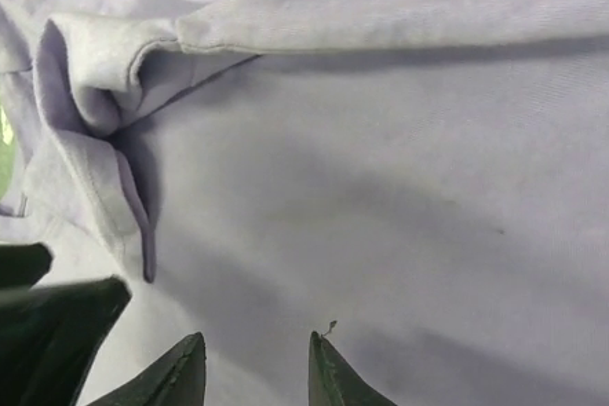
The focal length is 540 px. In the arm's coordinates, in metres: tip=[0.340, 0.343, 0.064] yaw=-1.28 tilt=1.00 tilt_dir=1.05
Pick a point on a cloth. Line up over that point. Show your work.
Cloth: at (448, 168)
Where the gripper would land: (360, 317)
Offset right in the picture ≈ 0.029 m
Offset up in the picture ≈ 0.049 m
Picture right, in the arm's axes = (cos(yaw), sin(yaw)) = (cos(-1.28), sin(-1.28)) = (0.287, -0.958)
Picture up, in the arm's axes = (-sin(yaw), cos(yaw)) = (0.958, 0.287)
Move = offset right × picture right + offset up × picture up = 0.029 × (0.287, -0.958) + 0.049 × (0.958, 0.287) = (0.055, -0.014) m
Goal = tip + move = (0.340, 0.343) + (0.055, -0.014) = (0.395, 0.329) m
Distance to move = √(0.055² + (-0.014)²) = 0.057 m
Lined up before moving (within 0.02 m)? 0.057 ≥ 0.02, so no
